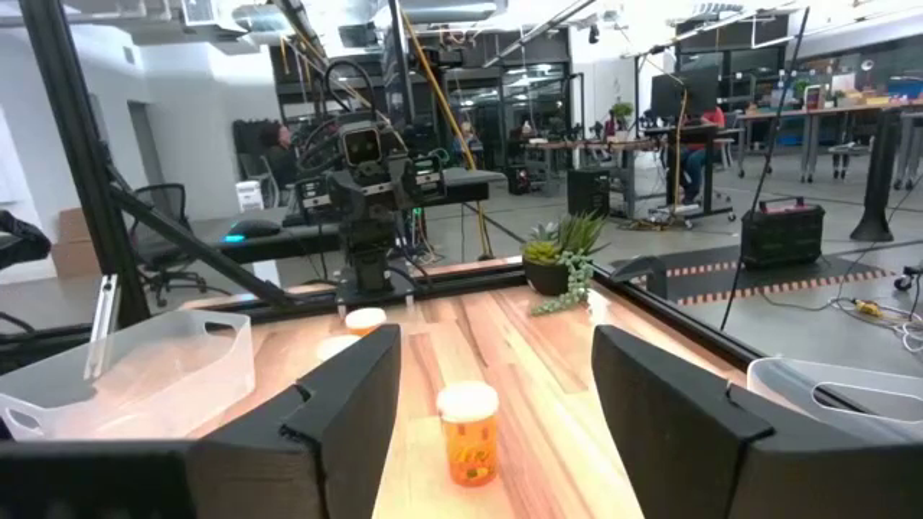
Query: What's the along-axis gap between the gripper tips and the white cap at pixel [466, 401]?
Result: 196 mm.
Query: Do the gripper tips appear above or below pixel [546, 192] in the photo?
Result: Below.
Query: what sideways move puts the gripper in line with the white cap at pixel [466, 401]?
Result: 5 mm to the left.
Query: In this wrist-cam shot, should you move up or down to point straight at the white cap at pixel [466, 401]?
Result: Down.
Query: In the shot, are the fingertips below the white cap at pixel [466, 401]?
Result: No.
